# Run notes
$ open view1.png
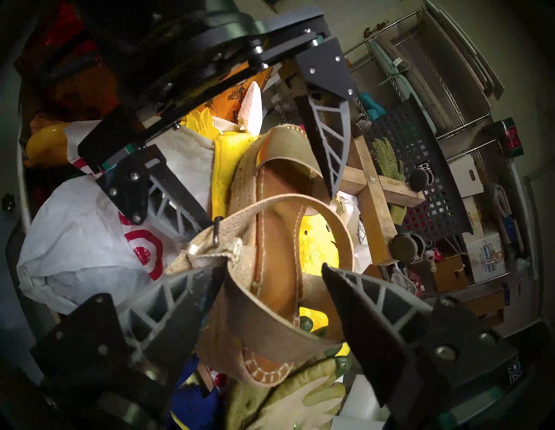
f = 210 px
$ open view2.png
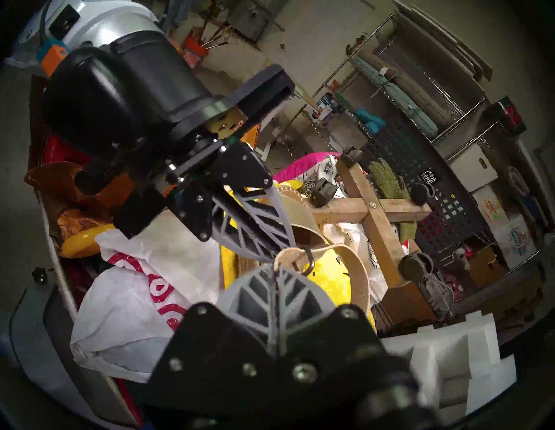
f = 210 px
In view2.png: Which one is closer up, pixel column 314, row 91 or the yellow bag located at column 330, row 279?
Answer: The yellow bag located at column 330, row 279, by the look of it.
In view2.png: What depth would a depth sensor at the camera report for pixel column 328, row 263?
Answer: Roughly 0.4 m from the viewpoint.
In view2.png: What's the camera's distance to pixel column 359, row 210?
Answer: Close to 0.4 m.
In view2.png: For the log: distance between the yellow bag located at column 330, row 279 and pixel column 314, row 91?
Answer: roughly 2.8 m
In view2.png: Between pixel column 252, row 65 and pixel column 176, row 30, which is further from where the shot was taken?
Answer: Farther: pixel column 252, row 65
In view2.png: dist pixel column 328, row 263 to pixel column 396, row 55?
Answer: Roughly 2.6 m.
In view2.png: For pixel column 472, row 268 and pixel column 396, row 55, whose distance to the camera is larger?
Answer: Probably pixel column 396, row 55.
